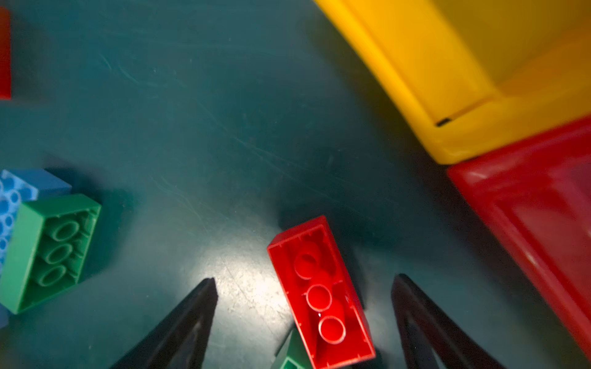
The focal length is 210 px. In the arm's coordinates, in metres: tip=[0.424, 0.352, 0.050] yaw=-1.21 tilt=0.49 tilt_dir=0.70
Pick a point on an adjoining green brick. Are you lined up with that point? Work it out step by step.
Adjoining green brick: at (54, 227)
Where the gripper would land: (297, 277)
Gap right in the image ≈ -0.142 m
Gap up in the image ≈ 0.019 m
Image right, in the arm's axes = (cos(yaw), sin(yaw)) = (cos(-1.21), sin(-1.21)) = (0.353, -0.936)
Image up, in the arm's axes = (-sin(yaw), cos(yaw)) = (0.936, 0.353)
Move = gap right * image right + gap up * image up = -0.142 * (0.353, -0.936) + 0.019 * (0.936, 0.353) = (-0.032, 0.140) m
Goal = tip + move = (0.424, 0.352) + (-0.032, 0.140) = (0.392, 0.492) m
Distance to move = sqrt((-0.032)^2 + 0.140^2) = 0.144 m
Lined up (within 0.02 m)? 0.144 >= 0.02, so no
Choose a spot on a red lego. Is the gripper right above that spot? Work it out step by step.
Red lego: at (304, 254)
Where the gripper would land: (297, 277)
Gap right in the image ≈ 0.003 m
Gap up in the image ≈ 0.011 m
Image right, in the arm's axes = (cos(yaw), sin(yaw)) = (cos(-1.21), sin(-1.21)) = (0.353, -0.936)
Image up, in the arm's axes = (-sin(yaw), cos(yaw)) = (0.936, 0.353)
Move = gap right * image right + gap up * image up = 0.003 * (0.353, -0.936) + 0.011 * (0.936, 0.353) = (0.011, 0.001) m
Goal = tip + move = (0.424, 0.352) + (0.011, 0.001) = (0.435, 0.353) m
Distance to move = sqrt(0.011^2 + 0.001^2) = 0.011 m
Lined up (within 0.02 m)? 0.011 < 0.02, so yes
